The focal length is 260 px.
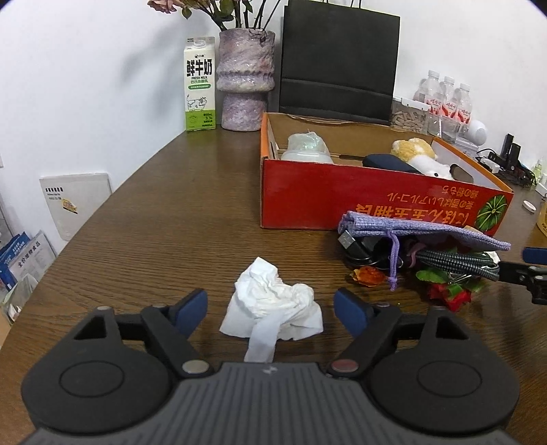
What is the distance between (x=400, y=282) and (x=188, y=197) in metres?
0.249

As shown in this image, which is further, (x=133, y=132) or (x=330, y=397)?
(x=133, y=132)

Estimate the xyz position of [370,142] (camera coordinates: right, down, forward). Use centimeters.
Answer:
(17.8, -15.4, 41.5)

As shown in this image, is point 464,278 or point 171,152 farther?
point 171,152

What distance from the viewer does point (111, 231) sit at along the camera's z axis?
235 mm

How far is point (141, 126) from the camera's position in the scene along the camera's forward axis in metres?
0.654

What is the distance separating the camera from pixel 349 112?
1.685ft

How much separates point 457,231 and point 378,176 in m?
0.088

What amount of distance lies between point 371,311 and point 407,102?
0.572 metres

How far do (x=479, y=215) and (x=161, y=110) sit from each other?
765 mm

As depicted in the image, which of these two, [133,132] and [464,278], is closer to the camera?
[464,278]

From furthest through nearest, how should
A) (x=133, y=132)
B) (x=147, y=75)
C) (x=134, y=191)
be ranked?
(x=133, y=132) > (x=147, y=75) > (x=134, y=191)

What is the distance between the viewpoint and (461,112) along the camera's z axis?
0.525 metres

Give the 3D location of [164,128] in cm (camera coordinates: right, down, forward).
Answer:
(-31.1, -29.3, 66.2)

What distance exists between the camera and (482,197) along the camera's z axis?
0.219m

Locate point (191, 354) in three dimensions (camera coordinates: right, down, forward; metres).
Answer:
(-0.023, 0.036, 0.065)

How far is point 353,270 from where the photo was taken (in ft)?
0.612

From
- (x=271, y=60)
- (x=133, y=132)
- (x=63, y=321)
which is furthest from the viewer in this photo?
(x=133, y=132)

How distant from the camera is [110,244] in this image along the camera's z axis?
219 millimetres

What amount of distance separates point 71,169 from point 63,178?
70 millimetres

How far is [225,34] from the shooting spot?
16.64 inches

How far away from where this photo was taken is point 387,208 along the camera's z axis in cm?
23.0

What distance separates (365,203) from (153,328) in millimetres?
207
